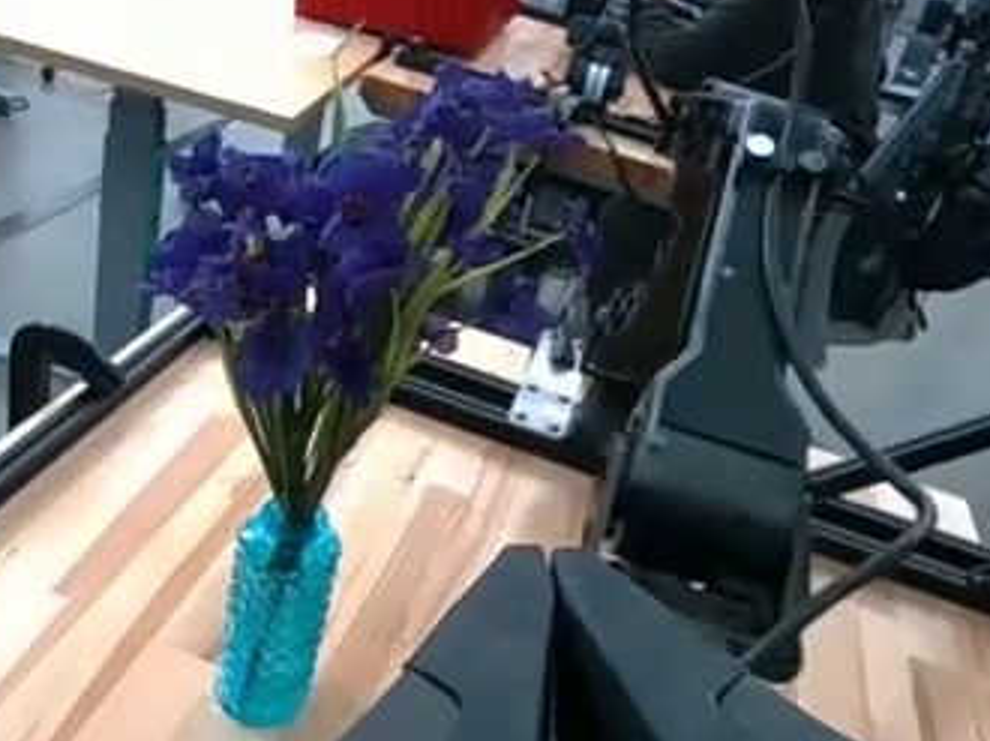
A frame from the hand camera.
The distance from the camera to the vase is 20.1 inches.
Side to side, the width of the vase is about 2.1 inches.
